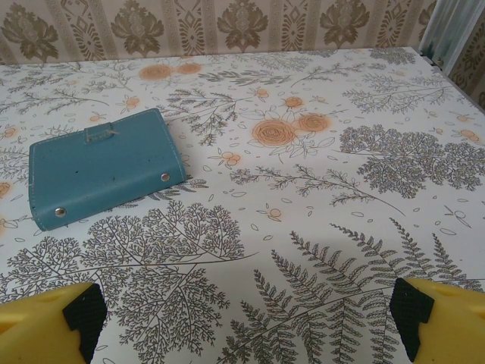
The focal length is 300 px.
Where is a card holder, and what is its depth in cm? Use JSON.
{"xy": [93, 170], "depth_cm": 21.2}
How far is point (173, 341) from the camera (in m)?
0.156
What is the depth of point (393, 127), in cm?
28.0
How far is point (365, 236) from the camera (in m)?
0.199
